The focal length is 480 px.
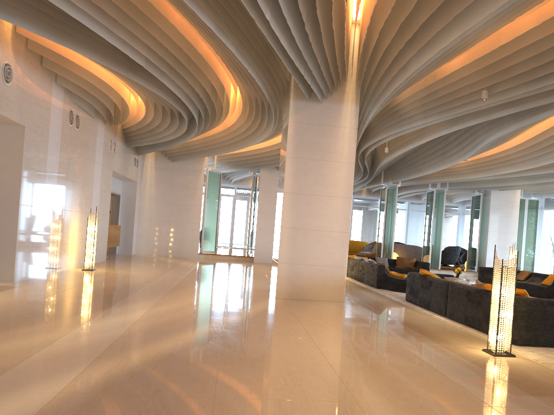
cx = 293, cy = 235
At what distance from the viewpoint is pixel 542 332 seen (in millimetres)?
5722

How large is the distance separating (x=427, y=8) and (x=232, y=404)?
467 centimetres

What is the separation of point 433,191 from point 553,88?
1213cm

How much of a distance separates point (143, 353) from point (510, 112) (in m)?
7.20

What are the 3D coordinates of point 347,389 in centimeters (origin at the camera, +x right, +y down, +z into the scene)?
(40, 117, 363)

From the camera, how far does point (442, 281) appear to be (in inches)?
307

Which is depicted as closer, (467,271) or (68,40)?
(68,40)

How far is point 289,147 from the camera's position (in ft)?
27.8

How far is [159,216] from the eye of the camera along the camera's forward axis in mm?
17809

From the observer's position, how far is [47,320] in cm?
527

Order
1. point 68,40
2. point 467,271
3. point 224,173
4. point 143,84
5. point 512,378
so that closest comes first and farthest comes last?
point 512,378 → point 68,40 → point 143,84 → point 467,271 → point 224,173

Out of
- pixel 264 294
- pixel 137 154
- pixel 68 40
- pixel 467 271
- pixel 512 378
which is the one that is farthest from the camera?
pixel 467 271

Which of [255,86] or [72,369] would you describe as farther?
[255,86]

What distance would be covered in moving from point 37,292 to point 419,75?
672 centimetres

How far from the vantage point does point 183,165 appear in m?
17.9

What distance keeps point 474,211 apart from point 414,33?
1513 centimetres

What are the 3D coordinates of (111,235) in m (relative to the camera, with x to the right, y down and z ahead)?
(-5.35, 0.00, 14.10)

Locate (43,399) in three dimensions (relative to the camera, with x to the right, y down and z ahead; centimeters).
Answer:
(-156, 102, 299)

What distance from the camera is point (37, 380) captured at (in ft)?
10.9

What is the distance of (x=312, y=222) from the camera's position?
853cm

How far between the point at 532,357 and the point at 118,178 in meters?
14.1

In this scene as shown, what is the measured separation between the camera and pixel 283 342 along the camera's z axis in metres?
5.05

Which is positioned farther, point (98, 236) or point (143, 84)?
point (98, 236)
